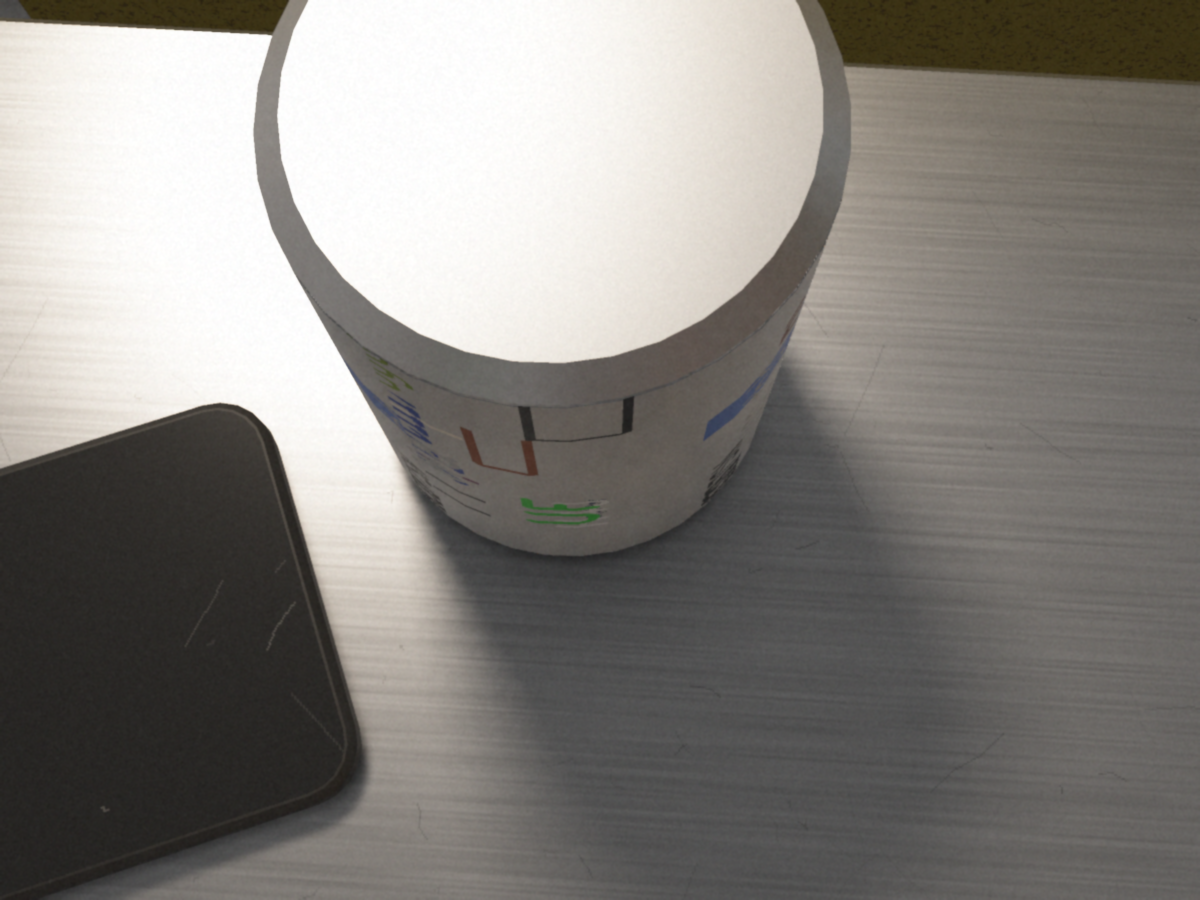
distance from camera to the can at (557, 238) in centimeters? Reply in plain English.
Roughly 18.0 centimetres.
Report the depth value at the surface at (271, 212). Give it in centimeters. Reply in plain English.
Maybe 18.5 centimetres.
The surface at (944, 47) and the can at (557, 238): distance in centimeters? Reply in plain English.
Straight line: 62.0 centimetres.
Is the surface at (607, 323) or is the surface at (203, 692) the farther one from the camera? Reply in plain English.
That's the surface at (203, 692).
